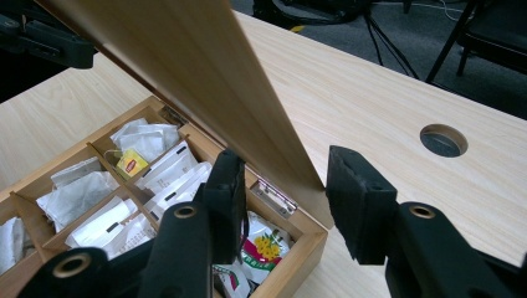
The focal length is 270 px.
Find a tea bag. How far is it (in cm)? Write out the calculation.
Pixel: (65, 204)
Edges: (70, 183), (88, 209)
Size in the image = √((88 − 70)² + (209 − 183)²) = 32 px
Actual size ≈ 2.8 cm
Depth = focal length × actual size / size in the image = 270 × 2.8 / 32 = 23.6 cm
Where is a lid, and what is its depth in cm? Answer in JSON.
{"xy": [177, 42], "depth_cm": 4.2}
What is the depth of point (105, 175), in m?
0.251
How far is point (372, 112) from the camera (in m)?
0.348
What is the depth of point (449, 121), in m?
0.329
